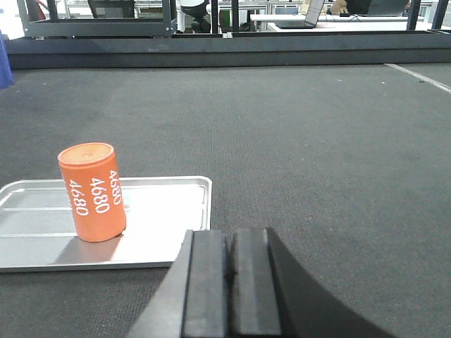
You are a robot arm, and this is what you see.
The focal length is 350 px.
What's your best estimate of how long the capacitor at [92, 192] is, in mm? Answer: ~92 millimeters
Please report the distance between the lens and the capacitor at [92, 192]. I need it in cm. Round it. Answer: ~30 centimeters
